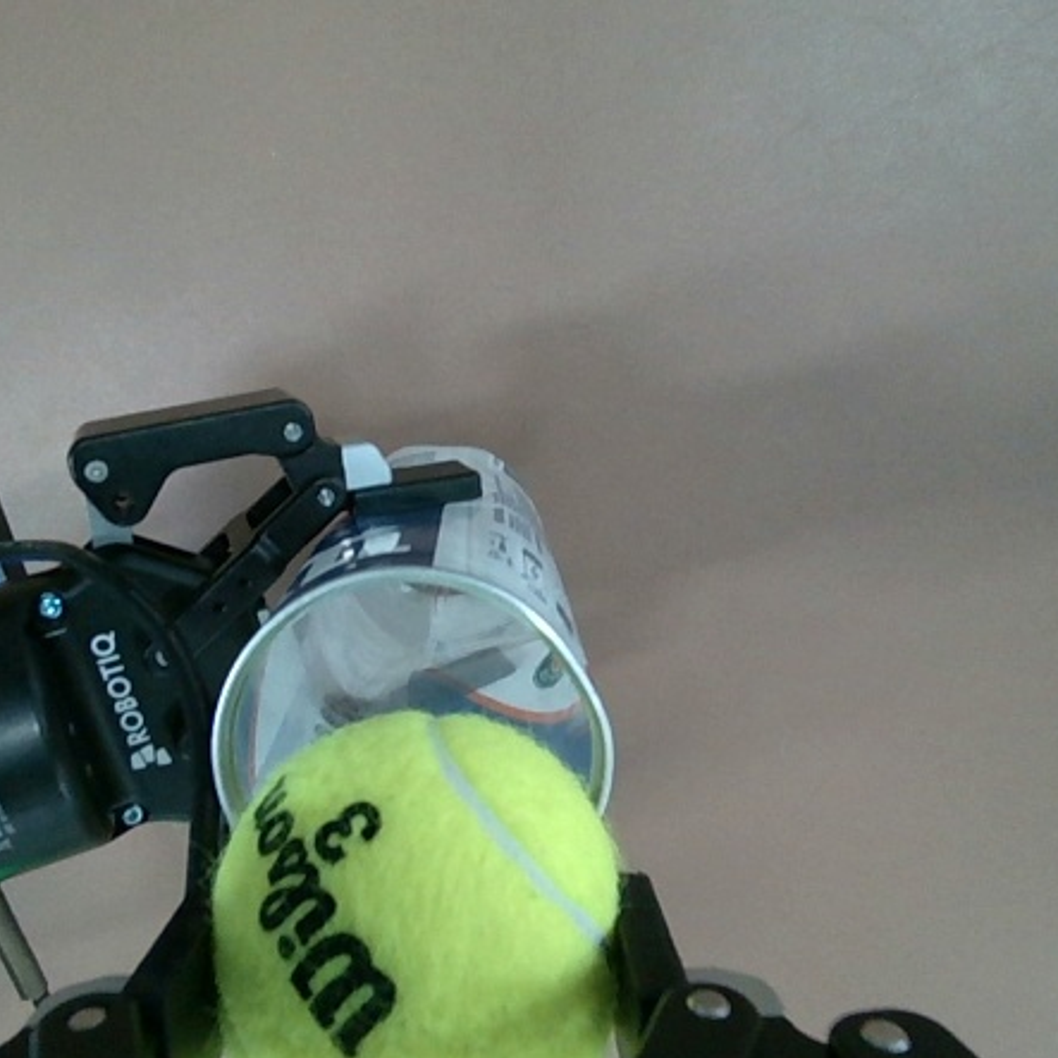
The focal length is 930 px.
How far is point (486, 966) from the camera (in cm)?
12.1
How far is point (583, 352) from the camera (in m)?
0.369
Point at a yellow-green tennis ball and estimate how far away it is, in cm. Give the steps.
Position in the image: (416, 894)
Endpoints: (216, 929), (610, 929)
Apparent size = 610 − 216 = 394 px
Actual size ≈ 5.6 cm
Depth = focal length × actual size ÷ apparent size = 930 × 5.6 ÷ 394 = 13.2 cm
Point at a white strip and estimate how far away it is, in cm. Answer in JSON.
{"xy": [464, 789], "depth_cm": 13.4}
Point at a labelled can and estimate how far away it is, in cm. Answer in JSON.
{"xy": [433, 610], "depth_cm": 21.6}
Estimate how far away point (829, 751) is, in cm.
40.7
